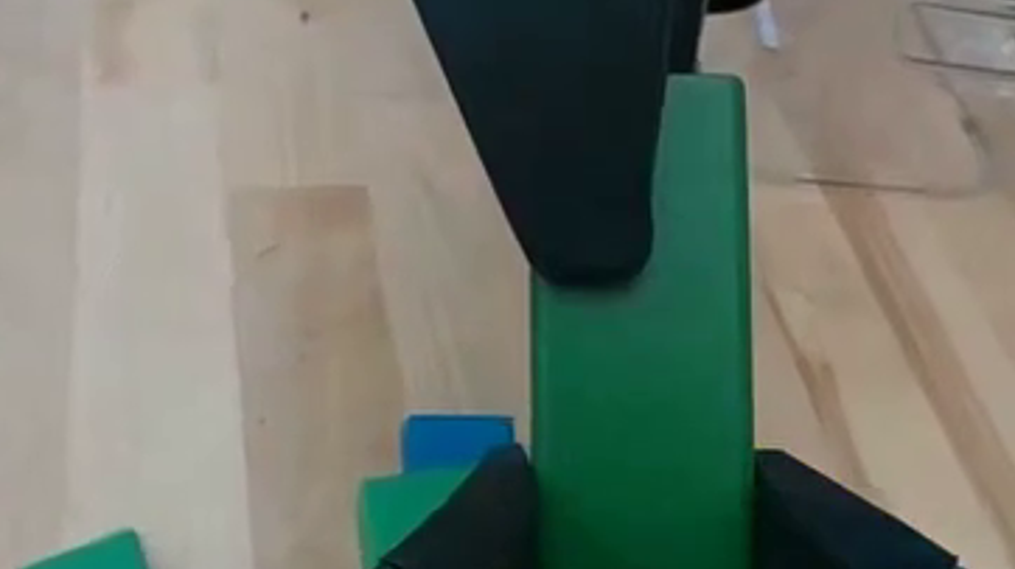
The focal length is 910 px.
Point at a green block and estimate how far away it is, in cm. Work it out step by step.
Location: (640, 346)
Edges: (535, 420), (751, 417)
Size in the image = √((751 − 535)² + (420 − 417)²) = 216 px
True size ≈ 2.3 cm
Distance from the camera = focal length × true size ÷ size in the image = 910 × 2.3 ÷ 216 = 9.7 cm
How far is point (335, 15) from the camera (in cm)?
37.3
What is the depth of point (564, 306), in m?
0.096
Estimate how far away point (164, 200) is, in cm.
30.2
